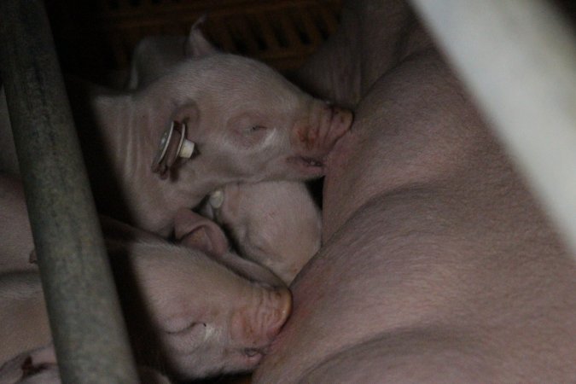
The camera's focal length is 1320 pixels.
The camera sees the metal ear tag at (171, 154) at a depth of 63.6 centimeters.
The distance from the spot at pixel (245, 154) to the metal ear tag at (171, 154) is 5.9 centimeters.
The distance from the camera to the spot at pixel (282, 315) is 57.3 centimeters.
